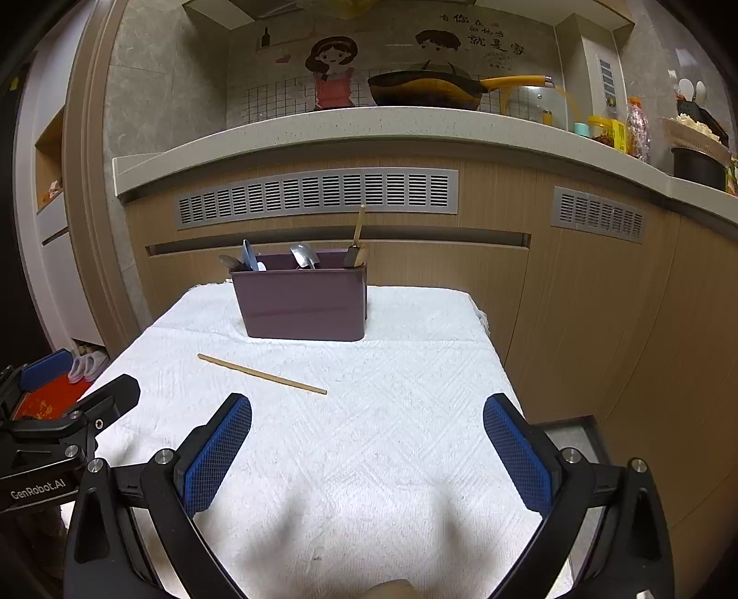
Question: From where the camera is, is the spot at pixel <339, 252> the more distant one compared to the spot at pixel <328, 513>?
Answer: yes

Question: How much more distant from the viewpoint is the spot at pixel <459, 374> than the spot at pixel <421, 538>? Use m.
Answer: 0.161 m

Question: Could you estimate how far the spot at pixel <162, 143> is from the camera? Use m.
Answer: 0.577 m

Question: Is the spot at pixel <581, 390> more in the foreground than the spot at pixel <499, 224>?
Answer: no

Question: In the actual world, the spot at pixel <459, 374> is how far from the spot at pixel <339, 252>? Use m.
Answer: 0.237 m

Question: In three-dimensional space, how far apart are the spot at pixel <421, 538> and the spot at pixel <328, 513>? Use m.
Answer: 0.074 m

